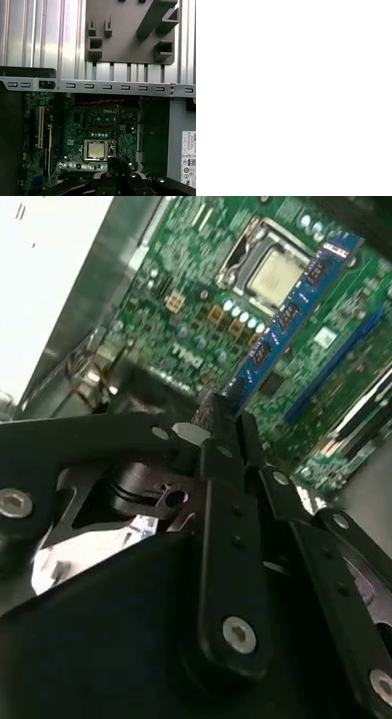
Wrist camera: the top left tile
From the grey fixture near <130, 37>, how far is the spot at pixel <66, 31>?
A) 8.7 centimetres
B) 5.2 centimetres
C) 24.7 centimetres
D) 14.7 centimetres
D
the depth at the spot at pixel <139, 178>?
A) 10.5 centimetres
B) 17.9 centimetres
A
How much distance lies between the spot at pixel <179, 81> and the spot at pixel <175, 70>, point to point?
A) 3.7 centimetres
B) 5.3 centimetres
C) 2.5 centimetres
C
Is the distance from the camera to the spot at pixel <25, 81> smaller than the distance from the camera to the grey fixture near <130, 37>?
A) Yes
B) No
A
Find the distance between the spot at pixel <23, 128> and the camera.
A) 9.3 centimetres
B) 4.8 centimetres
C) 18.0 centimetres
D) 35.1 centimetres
D
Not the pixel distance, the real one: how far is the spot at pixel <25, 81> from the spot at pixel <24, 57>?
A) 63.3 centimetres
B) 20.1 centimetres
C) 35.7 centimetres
B
